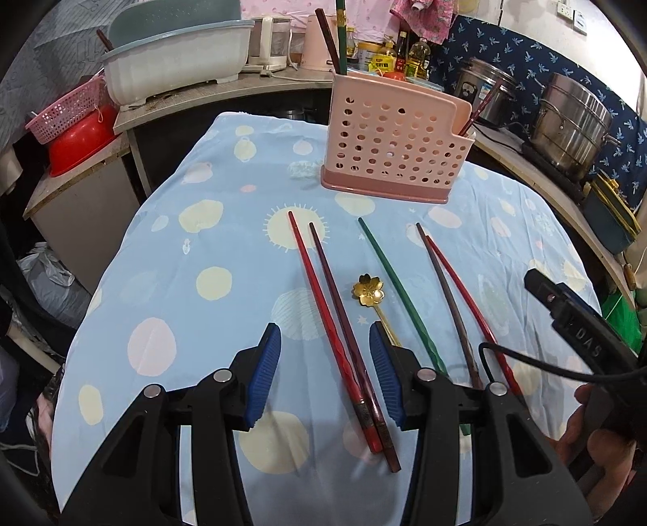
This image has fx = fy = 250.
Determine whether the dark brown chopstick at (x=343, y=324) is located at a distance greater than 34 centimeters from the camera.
No
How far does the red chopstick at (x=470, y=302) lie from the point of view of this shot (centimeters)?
21.3 centimeters
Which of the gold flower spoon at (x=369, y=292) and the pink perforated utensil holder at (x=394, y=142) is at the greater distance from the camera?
The pink perforated utensil holder
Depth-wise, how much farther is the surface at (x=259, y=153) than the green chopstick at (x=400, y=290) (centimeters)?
11.9 centimeters
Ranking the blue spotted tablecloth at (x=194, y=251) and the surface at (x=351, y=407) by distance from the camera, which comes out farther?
The blue spotted tablecloth at (x=194, y=251)
